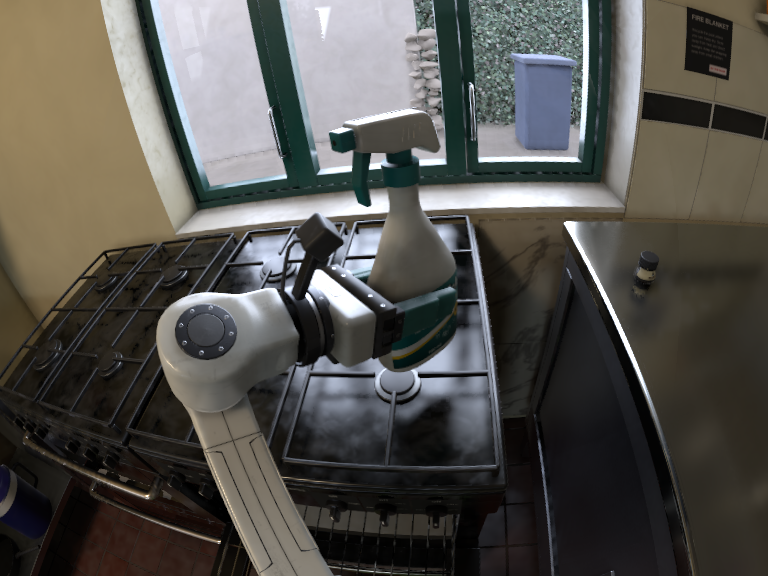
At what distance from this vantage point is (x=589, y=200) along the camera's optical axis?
0.795 m

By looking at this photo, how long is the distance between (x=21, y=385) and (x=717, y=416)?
128.3 centimetres

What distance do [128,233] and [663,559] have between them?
4.582 ft

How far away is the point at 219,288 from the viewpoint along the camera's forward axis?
0.745 metres

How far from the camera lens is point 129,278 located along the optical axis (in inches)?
30.91

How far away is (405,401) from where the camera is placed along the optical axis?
0.475 metres

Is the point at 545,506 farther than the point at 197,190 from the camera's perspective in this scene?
No

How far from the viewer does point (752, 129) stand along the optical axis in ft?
1.810

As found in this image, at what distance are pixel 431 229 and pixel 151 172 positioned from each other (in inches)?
33.83

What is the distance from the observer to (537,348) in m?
1.085

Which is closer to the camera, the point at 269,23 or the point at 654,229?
the point at 654,229

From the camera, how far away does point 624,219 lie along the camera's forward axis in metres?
0.784

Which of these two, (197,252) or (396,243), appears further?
(197,252)

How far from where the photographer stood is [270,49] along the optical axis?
29.18 inches

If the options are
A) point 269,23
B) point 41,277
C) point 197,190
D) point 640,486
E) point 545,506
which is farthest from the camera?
point 41,277

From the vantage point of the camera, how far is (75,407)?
1.587 feet

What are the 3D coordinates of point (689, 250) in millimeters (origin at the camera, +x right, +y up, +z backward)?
(609, 75, -576)

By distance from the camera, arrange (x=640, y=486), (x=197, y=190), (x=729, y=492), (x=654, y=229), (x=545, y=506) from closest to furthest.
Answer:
(x=729, y=492)
(x=640, y=486)
(x=654, y=229)
(x=545, y=506)
(x=197, y=190)

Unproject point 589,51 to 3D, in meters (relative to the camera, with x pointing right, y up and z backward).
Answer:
(0.478, 0.550, -0.665)

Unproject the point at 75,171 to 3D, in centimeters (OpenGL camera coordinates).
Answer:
(-93.4, 35.3, -83.4)

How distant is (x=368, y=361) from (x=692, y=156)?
86.7cm

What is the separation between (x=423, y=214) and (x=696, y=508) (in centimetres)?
42.6

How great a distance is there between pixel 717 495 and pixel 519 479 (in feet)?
3.290
